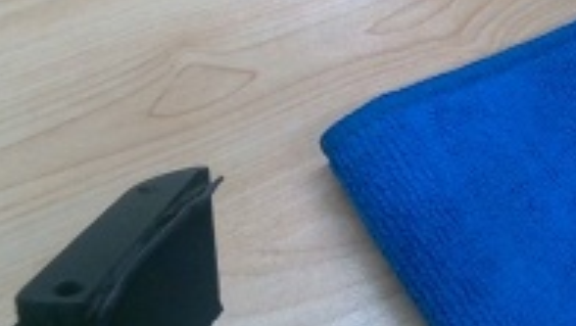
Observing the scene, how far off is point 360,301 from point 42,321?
0.310 feet

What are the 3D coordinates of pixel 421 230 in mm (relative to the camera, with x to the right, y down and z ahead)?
(32, 16, 149)

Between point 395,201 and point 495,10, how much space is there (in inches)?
3.46

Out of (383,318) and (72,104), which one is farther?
(72,104)

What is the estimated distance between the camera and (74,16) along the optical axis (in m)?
0.198

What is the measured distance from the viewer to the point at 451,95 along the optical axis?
0.169m

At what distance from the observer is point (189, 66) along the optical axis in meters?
0.188

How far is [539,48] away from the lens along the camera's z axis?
17.8 centimetres

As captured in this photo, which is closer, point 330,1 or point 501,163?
point 501,163

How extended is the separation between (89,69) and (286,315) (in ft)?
0.297

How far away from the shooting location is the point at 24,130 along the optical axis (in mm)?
176

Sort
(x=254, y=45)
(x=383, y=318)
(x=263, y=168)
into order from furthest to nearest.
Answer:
(x=254, y=45) > (x=263, y=168) > (x=383, y=318)

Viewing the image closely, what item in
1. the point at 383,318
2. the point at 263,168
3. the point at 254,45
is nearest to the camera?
the point at 383,318

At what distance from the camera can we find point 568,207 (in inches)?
6.20

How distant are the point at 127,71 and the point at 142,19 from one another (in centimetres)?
2.0

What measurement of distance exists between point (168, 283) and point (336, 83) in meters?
0.113

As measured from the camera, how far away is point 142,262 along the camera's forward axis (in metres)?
0.075

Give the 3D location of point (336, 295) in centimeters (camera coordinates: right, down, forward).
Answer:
(1.2, 3.1, 15.1)

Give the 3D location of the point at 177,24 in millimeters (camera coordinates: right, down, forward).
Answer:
(-32, -41, 196)

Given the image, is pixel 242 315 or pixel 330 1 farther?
pixel 330 1

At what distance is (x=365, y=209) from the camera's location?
153mm

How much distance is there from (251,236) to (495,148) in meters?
0.067

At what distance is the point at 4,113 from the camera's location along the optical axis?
179 millimetres
